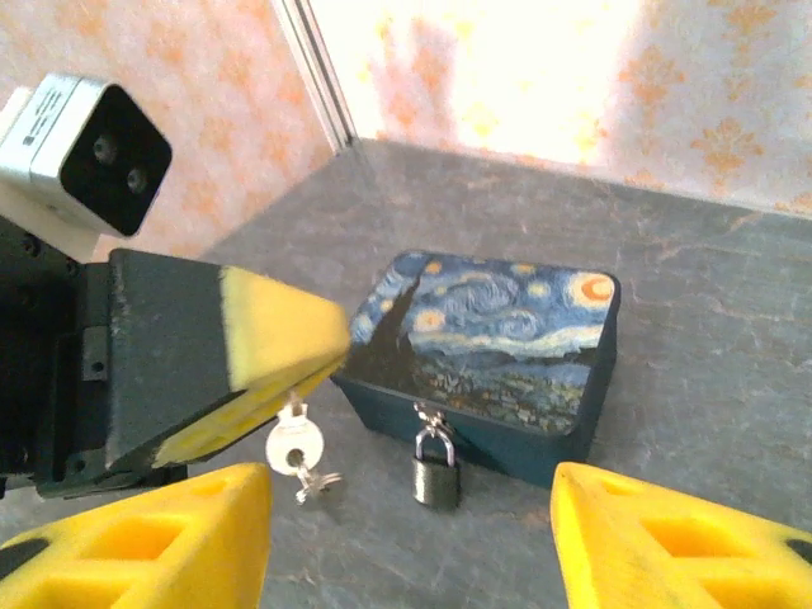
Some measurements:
Operator: Before grasping the padlock at (435, 472), should you move the gripper right? Yes or no?
Robot: Yes.
Operator: How far away along the pointing direction is the padlock at (435, 472) from the gripper fingertips? Roughly is fine.
Robot: 168 mm.
Operator: teleop check: sideways distance from claw to the blue starry-night tin box at (503, 345)? Roughly is fine.
Robot: Right 57 mm.
